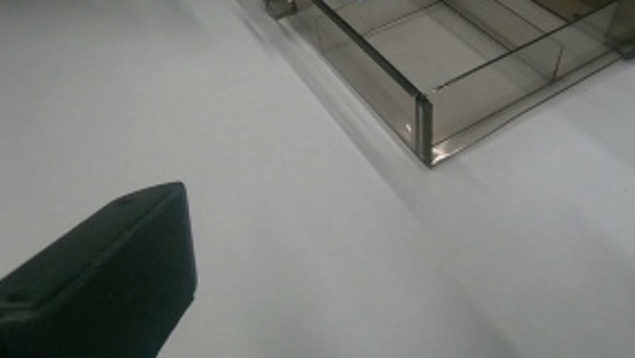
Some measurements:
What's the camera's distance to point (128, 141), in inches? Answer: I'd say 7.5 in.
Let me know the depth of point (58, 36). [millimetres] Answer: It's roughly 241 mm from the lens.
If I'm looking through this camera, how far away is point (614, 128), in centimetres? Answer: Around 16.5 cm.
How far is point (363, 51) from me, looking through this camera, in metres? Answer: It's about 0.162 m away.
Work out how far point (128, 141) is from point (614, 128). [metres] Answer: Close to 0.182 m.
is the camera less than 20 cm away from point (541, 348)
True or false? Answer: true
